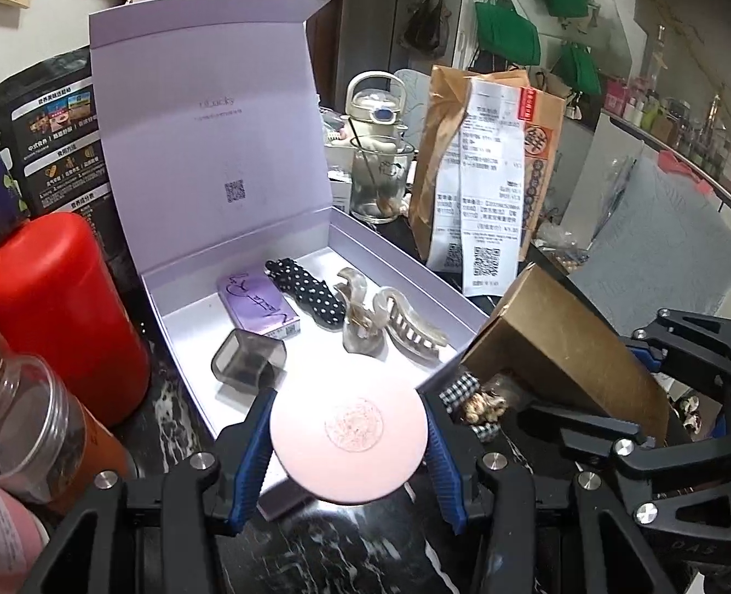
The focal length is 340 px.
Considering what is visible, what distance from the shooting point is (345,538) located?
0.582 ft

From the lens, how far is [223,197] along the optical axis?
283 mm

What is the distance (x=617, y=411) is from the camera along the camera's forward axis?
98 millimetres

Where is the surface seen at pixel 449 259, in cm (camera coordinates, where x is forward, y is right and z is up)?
(36.9, 9.4, 4.2)

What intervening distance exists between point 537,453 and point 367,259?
10.01 inches

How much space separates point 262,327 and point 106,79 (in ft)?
0.881

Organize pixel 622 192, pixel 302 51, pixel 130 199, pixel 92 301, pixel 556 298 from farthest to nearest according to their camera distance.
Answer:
pixel 622 192 > pixel 302 51 > pixel 130 199 > pixel 92 301 > pixel 556 298

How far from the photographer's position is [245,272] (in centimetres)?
32.6

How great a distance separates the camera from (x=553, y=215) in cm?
174.0

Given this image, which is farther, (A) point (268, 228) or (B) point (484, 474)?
(A) point (268, 228)

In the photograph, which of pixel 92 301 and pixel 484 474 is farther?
pixel 92 301

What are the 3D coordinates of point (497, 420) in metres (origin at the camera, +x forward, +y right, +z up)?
(0.257, 0.113, -0.104)

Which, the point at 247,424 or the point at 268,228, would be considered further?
the point at 268,228

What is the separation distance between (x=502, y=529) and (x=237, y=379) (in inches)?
8.21

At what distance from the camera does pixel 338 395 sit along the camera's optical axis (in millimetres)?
101

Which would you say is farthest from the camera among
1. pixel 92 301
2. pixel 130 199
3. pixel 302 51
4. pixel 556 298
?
pixel 302 51

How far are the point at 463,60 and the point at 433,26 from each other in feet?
1.277

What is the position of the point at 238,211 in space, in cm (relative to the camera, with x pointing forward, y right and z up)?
(29.7, -12.0, 8.3)

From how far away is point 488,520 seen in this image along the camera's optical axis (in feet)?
0.201

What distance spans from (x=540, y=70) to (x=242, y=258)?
248.4 centimetres

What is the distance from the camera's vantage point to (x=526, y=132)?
319mm

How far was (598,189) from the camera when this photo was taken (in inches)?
52.68

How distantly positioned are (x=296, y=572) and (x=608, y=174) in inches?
71.90
